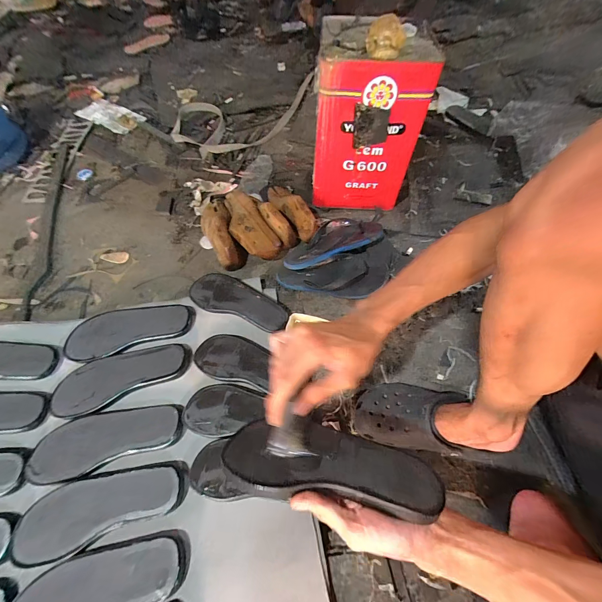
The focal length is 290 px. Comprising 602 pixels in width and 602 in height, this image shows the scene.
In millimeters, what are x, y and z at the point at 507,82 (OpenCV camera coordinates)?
(717, -762, 1022)

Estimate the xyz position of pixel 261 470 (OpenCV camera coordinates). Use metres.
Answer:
(-0.042, 0.179, 0.311)

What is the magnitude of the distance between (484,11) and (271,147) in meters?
1.069

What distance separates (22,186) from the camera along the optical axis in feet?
3.057

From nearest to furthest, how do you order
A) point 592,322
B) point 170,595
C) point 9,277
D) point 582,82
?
point 592,322 < point 170,595 < point 9,277 < point 582,82

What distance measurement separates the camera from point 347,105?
1.990 feet

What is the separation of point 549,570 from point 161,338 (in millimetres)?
647

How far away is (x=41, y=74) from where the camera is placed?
128.4 cm

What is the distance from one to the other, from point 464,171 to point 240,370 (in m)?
0.778

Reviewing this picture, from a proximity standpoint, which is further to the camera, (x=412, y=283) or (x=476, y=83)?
(x=476, y=83)

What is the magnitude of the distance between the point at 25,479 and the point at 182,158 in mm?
912

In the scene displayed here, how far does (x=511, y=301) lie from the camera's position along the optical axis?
244 millimetres

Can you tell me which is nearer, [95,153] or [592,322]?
[592,322]

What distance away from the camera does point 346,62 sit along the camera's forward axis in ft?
1.772

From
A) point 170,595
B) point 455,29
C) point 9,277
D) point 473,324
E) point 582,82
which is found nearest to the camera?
point 170,595

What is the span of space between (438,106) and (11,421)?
1.420 m

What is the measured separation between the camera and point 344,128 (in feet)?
2.113

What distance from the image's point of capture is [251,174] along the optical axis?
0.932 m

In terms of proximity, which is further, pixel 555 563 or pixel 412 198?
pixel 412 198

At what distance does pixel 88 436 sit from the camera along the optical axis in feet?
1.724

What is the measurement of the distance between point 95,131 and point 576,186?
1419 millimetres

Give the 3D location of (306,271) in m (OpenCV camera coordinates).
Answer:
(0.013, -0.070, 0.711)

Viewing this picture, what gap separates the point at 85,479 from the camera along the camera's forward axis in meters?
0.484
